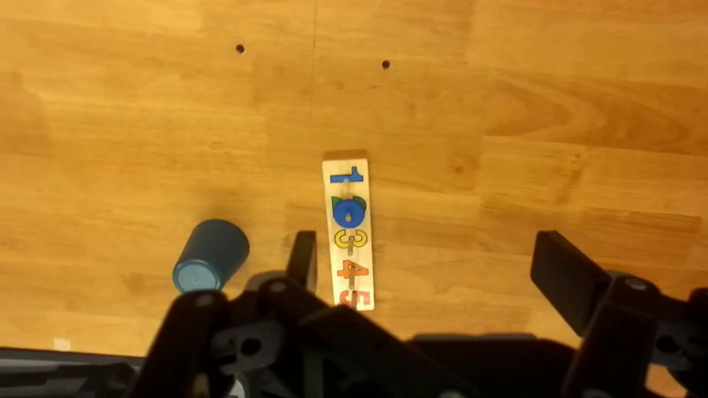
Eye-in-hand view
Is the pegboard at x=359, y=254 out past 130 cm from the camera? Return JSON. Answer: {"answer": false}
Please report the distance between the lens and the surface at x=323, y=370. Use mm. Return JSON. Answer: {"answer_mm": 96}
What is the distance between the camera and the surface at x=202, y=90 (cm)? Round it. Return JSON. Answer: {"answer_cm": 46}
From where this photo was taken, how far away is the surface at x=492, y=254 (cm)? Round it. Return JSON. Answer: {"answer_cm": 53}
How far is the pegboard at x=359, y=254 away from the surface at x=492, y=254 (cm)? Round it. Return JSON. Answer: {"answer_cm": 17}
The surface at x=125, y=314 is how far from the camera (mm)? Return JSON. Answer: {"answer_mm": 582}
